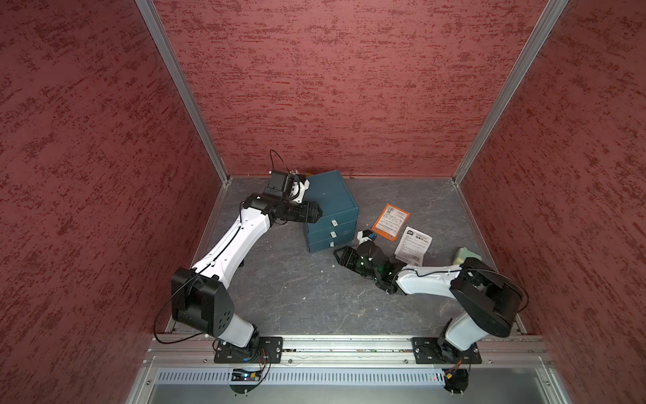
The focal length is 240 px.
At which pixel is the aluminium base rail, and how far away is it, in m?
(299, 352), 0.766 m
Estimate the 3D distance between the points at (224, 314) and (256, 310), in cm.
41.7
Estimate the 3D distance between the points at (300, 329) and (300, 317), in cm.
3.6
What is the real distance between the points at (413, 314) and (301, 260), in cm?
44.4
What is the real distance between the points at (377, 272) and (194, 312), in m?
0.455
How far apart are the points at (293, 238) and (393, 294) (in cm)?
48.9
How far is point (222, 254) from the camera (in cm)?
47.0
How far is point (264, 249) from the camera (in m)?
0.980
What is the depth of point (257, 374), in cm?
71.6
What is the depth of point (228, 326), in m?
0.484
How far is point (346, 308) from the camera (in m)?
0.841
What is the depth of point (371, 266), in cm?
70.2
